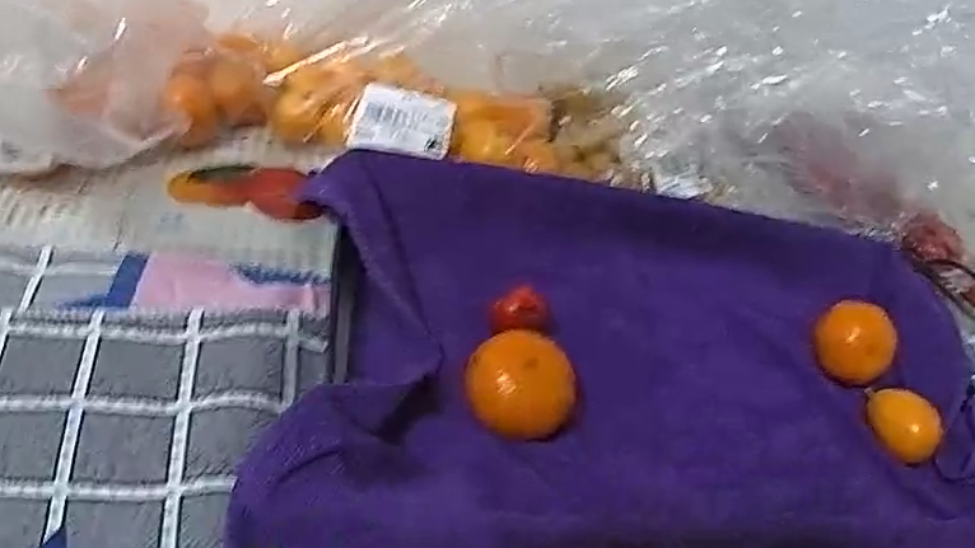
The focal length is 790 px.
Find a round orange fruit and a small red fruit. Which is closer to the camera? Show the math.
Round orange fruit: at (517, 375), depth ≈ 28.3 cm
Small red fruit: at (517, 312), depth ≈ 32.5 cm
Depths: 28.3 < 32.5
Closer to the camera: round orange fruit
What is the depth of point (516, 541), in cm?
23.7
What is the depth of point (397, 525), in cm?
22.9
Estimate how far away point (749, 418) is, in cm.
33.8
